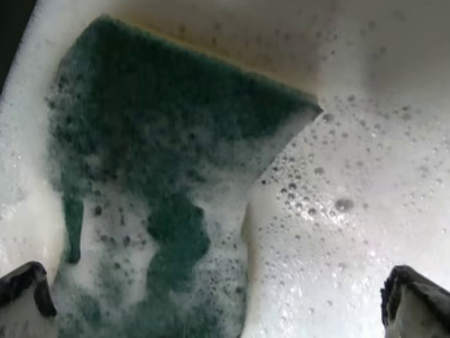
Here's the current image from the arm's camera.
How far is the soapy green sponge near 161,203 in front of your fingers, counting only the direction they point in centimetres? No need to be exact. Spell it out.

three centimetres

Is the soapy green sponge near 161,203 on the gripper's line, within 3 centimetres? Reply YES or NO.

YES

